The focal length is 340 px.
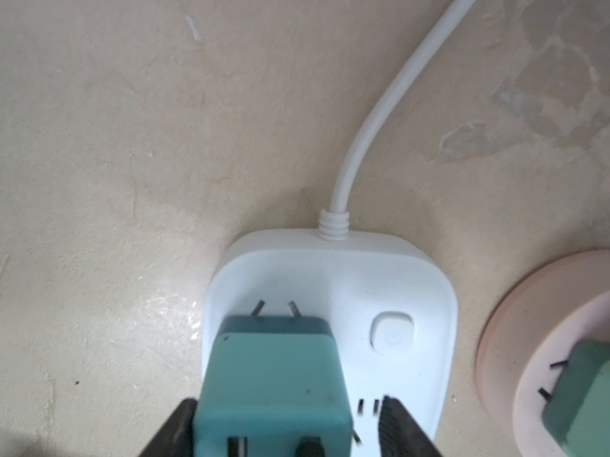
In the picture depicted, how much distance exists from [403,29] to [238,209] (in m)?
0.092

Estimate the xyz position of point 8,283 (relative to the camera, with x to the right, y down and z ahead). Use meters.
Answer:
(-0.132, 0.023, 0.145)

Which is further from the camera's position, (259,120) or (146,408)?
(146,408)

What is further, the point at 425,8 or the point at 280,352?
the point at 425,8

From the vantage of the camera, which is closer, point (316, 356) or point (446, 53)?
point (316, 356)

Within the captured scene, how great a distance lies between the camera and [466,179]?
147mm

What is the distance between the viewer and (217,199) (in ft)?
0.464

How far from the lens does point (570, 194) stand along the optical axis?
15.2 centimetres

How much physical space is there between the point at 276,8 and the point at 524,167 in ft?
0.386

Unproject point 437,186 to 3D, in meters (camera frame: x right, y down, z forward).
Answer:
(0.056, -0.016, 0.147)

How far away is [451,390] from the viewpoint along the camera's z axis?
0.571ft

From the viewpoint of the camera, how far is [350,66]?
132 mm

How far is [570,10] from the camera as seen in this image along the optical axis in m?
0.133

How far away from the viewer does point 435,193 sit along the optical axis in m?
0.148

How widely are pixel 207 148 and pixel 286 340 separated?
0.078 m

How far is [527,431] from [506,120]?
12.3 centimetres

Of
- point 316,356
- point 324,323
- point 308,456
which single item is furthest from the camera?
point 324,323

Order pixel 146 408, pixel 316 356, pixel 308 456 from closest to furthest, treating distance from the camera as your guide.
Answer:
pixel 308 456, pixel 316 356, pixel 146 408

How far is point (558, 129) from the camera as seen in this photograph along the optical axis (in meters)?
0.144

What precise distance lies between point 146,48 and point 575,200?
0.187m

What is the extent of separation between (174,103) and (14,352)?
0.442 feet

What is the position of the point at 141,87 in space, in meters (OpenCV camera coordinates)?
(-0.064, -0.051, 0.129)

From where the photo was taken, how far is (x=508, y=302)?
15.8 cm
